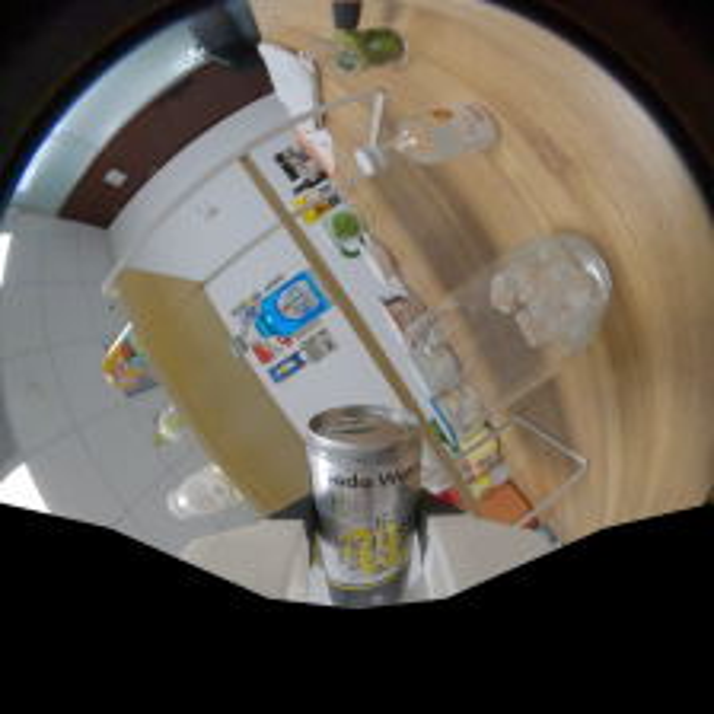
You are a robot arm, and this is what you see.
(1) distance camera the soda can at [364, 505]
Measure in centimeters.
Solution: Depth: 9.7 centimeters.
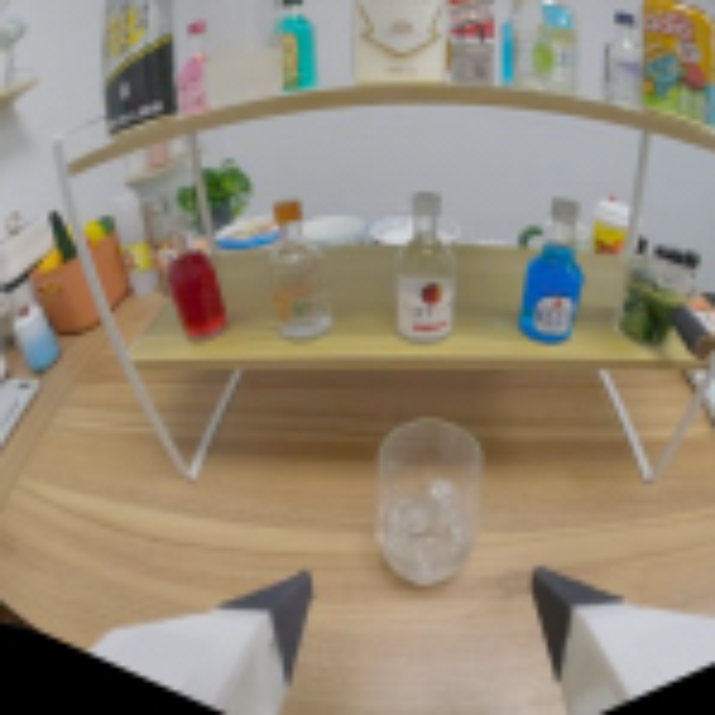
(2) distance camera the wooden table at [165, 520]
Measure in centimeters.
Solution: Depth: 36.6 centimeters.
